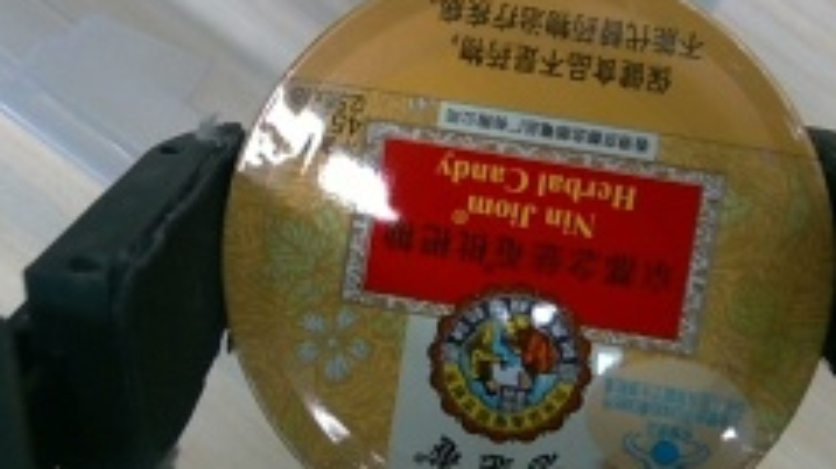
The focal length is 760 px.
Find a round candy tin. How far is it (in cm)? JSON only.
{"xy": [529, 222], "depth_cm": 8.2}
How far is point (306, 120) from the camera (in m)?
0.083
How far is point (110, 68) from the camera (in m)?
0.243
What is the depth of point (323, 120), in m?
0.083
